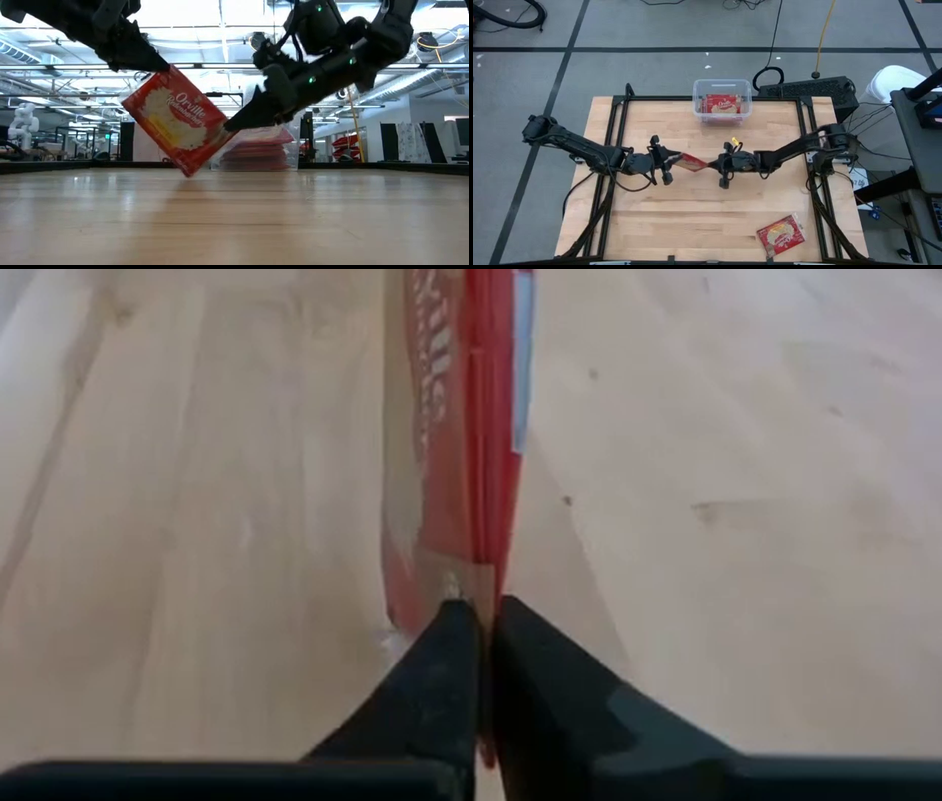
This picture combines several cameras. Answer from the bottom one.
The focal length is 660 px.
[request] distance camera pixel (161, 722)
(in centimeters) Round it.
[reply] 17
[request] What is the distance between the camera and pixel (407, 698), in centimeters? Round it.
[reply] 7
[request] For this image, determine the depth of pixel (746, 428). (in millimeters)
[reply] 277
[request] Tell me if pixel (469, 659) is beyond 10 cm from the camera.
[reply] no
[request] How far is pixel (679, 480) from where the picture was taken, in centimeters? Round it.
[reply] 25
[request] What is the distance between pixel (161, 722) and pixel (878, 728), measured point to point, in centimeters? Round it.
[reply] 19
